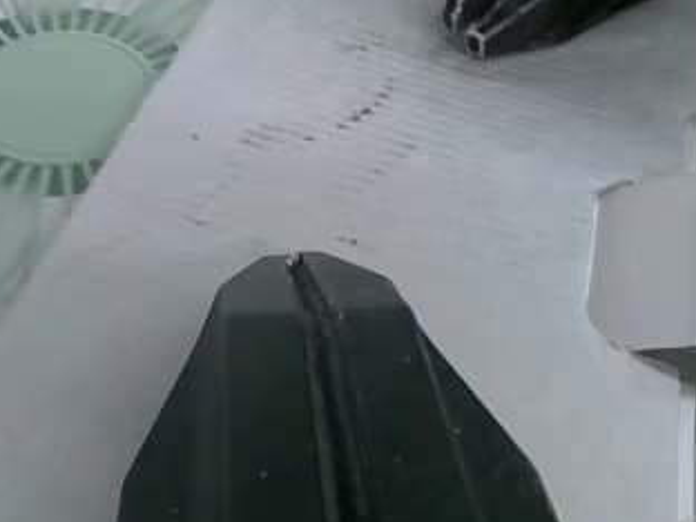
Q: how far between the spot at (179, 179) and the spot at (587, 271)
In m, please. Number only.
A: 0.057
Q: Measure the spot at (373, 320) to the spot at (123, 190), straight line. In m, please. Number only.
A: 0.053
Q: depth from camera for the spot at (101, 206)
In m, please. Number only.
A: 0.118
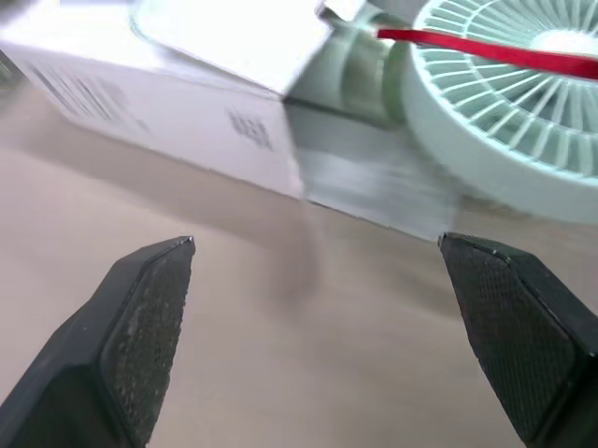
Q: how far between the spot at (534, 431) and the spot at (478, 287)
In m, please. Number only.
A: 0.029
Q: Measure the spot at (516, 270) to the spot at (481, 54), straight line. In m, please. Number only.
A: 0.118
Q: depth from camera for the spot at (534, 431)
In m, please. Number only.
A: 0.065
